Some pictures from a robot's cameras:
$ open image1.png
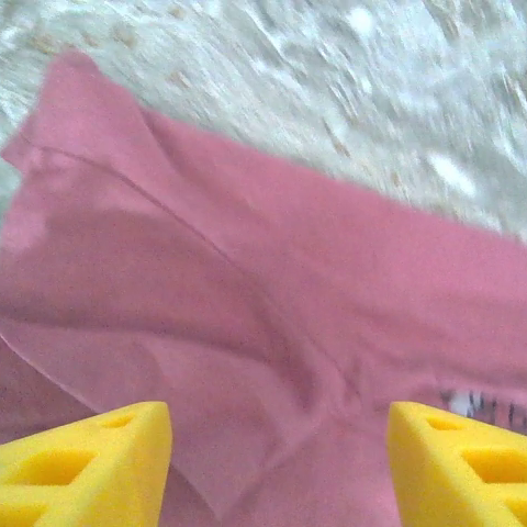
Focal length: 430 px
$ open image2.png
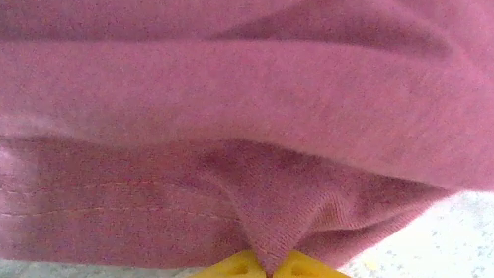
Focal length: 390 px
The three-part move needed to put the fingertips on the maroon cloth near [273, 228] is 0.1 centimetres right, 1.4 centimetres up and 0.0 centimetres forward.
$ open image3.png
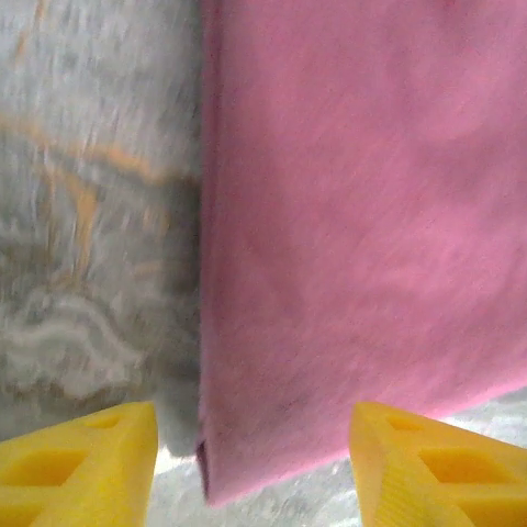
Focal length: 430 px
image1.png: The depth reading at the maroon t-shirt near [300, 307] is 20.6 centimetres.
